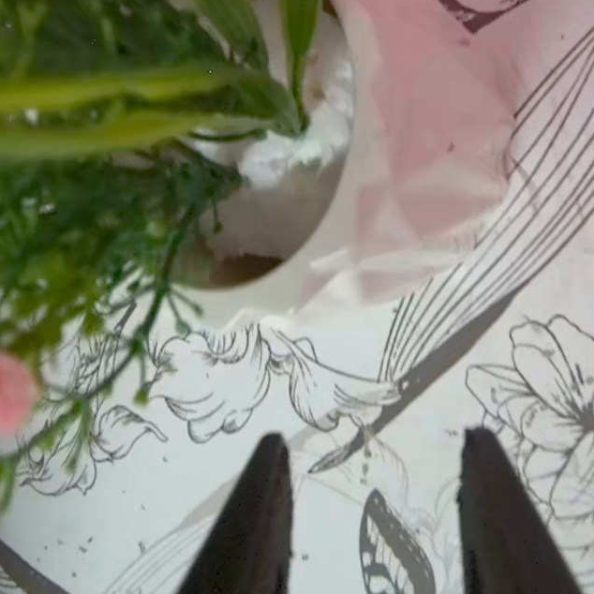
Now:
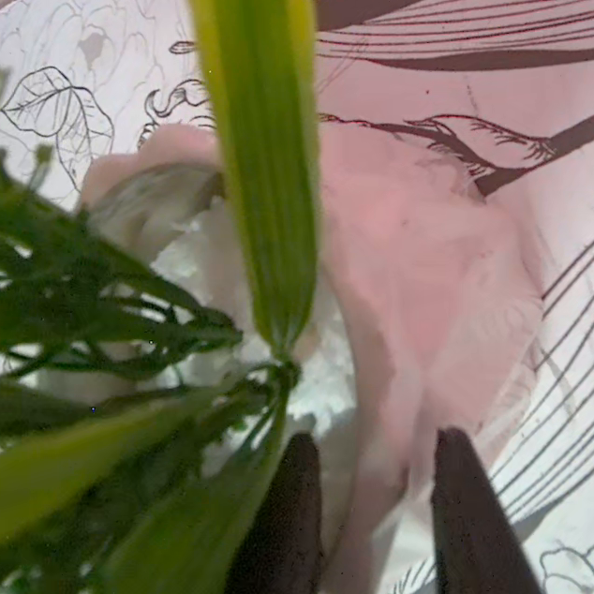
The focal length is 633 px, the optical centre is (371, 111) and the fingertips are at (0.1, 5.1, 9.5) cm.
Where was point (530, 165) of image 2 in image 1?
[506, 7]
